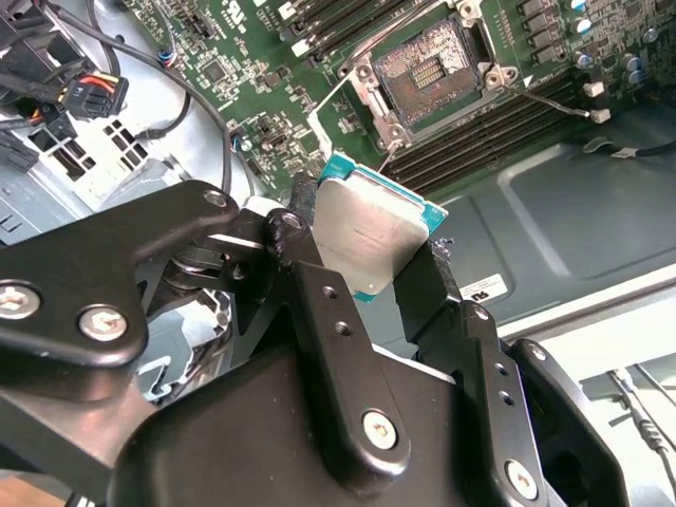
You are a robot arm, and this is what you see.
Question: quick q: the surface at (59, 300) farther from cam than the surface at (277, 108)? Return a boolean.
Answer: False

Question: Give me the direct distance from the surface at (59, 300) to the surface at (496, 161).
Answer: About 30.2 centimeters

Question: Hey, which is nearer the camera, the surface at (243, 406) or the surface at (496, 161)?
Answer: The surface at (243, 406)

Question: quick q: the surface at (483, 202) under 17 centimeters from the cam? Return a boolean.
Answer: False

Question: Tell me how far into the scene the surface at (361, 216) sits, measured from the camera.
Answer: About 14.2 centimeters

Question: In this picture, how far from the camera is the surface at (544, 126)?
Answer: About 29.3 centimeters

